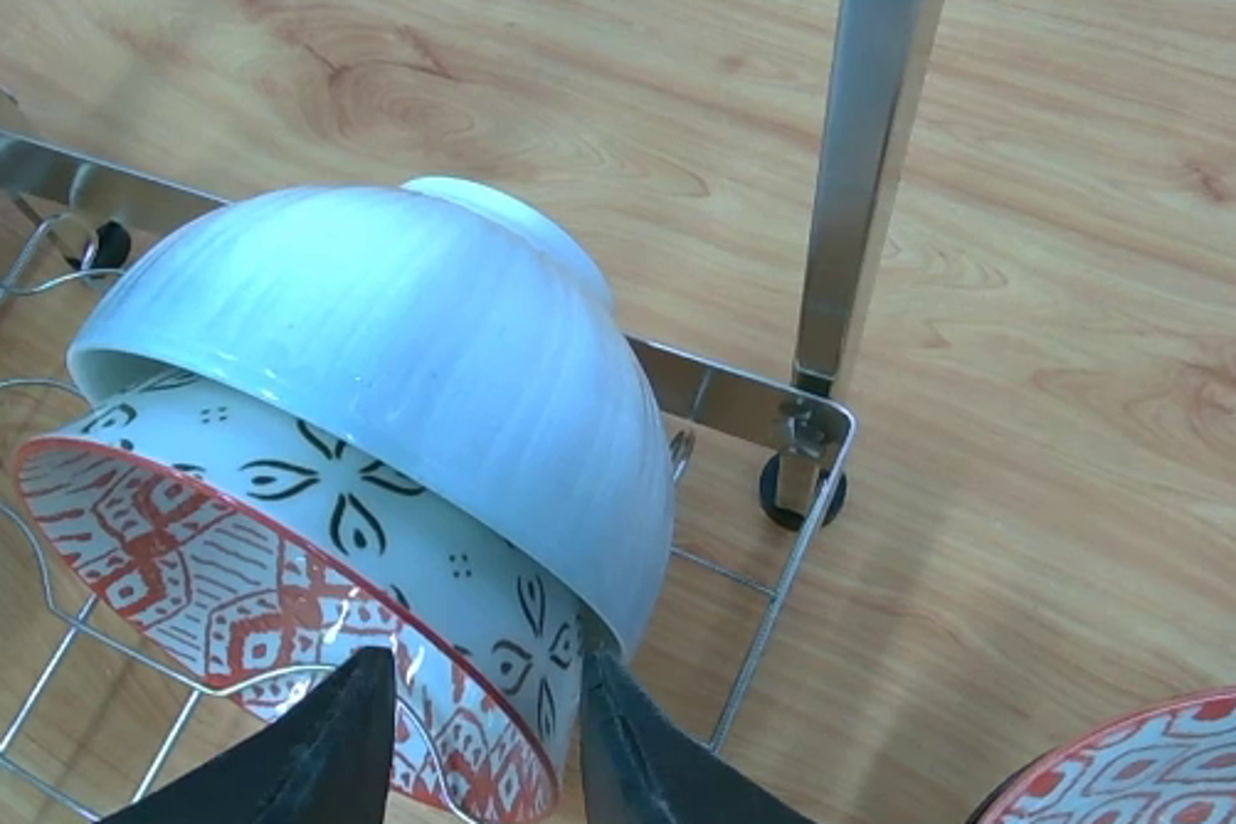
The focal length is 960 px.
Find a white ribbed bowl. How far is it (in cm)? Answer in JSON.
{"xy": [430, 321], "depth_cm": 13.8}
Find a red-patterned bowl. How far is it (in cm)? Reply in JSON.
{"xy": [1215, 763], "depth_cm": 17.0}
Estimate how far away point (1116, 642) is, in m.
0.244
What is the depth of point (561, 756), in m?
0.163
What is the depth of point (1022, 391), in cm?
27.0
